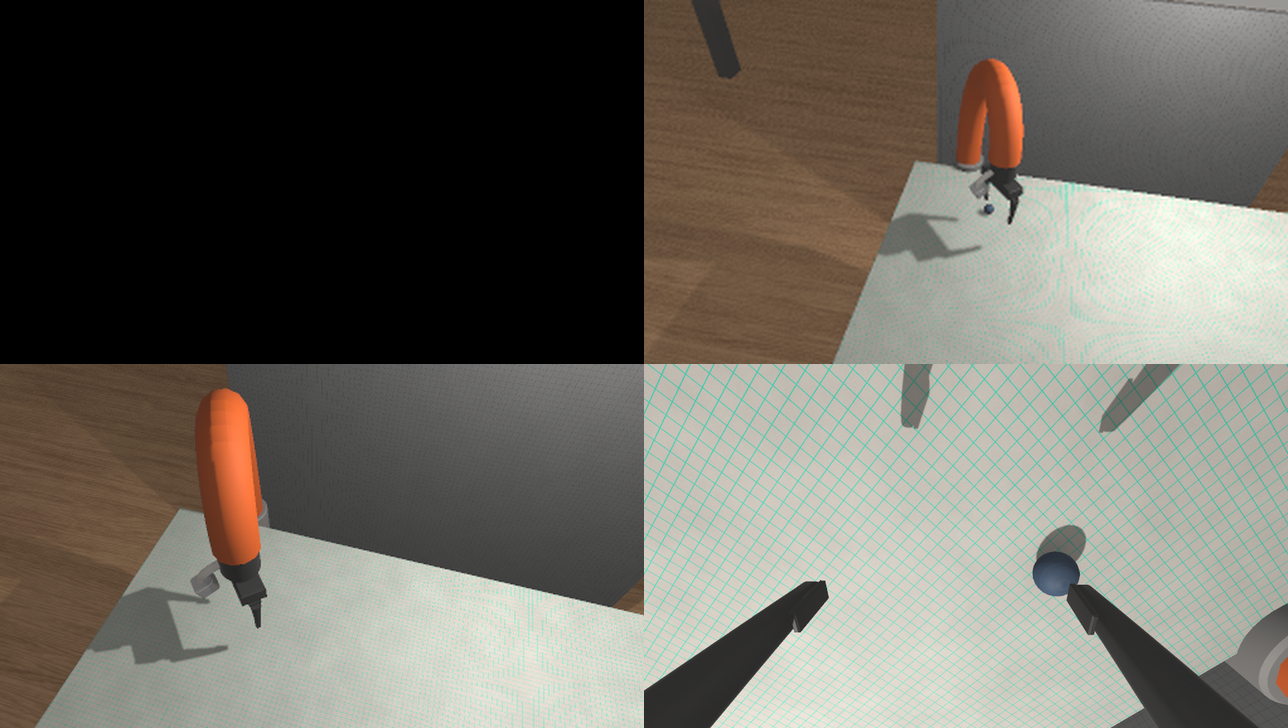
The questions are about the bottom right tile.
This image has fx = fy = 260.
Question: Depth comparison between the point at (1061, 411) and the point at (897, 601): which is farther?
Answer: The point at (897, 601) is deeper.

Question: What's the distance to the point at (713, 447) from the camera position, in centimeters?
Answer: 14.5 cm, roughly.

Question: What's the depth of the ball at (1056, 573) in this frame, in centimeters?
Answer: About 14.8 cm from the camera.

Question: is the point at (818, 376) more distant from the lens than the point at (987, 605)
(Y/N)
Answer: N.

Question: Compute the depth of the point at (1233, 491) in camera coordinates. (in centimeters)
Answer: Roughly 15.7 cm from the viewpoint.

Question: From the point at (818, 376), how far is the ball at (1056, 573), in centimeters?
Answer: Just about 16.2 cm.

